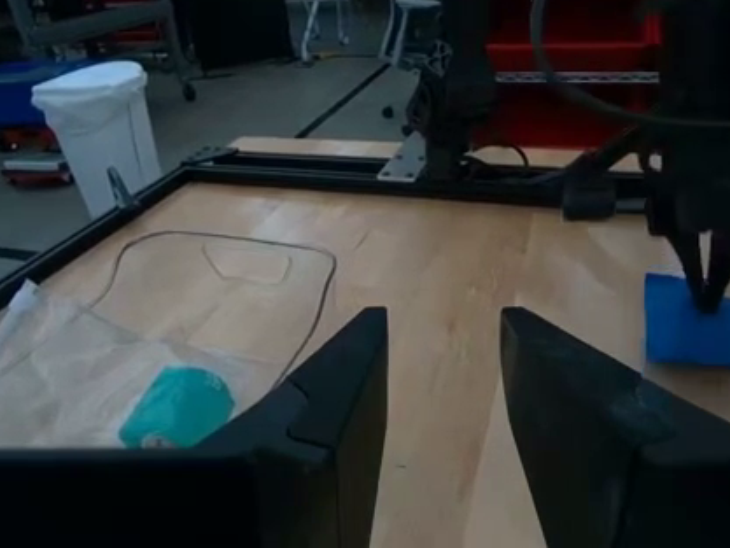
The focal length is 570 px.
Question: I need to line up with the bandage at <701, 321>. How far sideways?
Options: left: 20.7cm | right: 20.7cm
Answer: right: 20.7cm

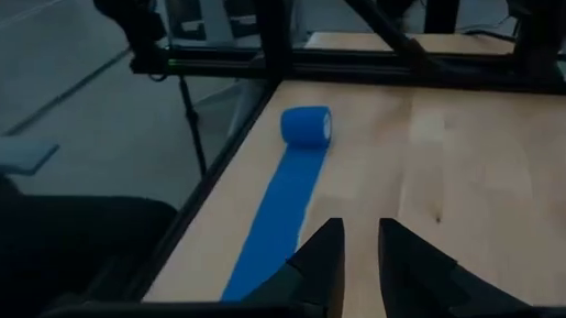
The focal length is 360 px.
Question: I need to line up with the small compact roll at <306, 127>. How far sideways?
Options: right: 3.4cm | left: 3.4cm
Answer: left: 3.4cm

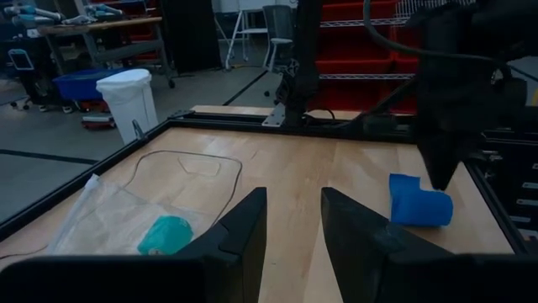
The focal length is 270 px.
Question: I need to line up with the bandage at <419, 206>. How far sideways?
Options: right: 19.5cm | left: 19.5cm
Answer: right: 19.5cm

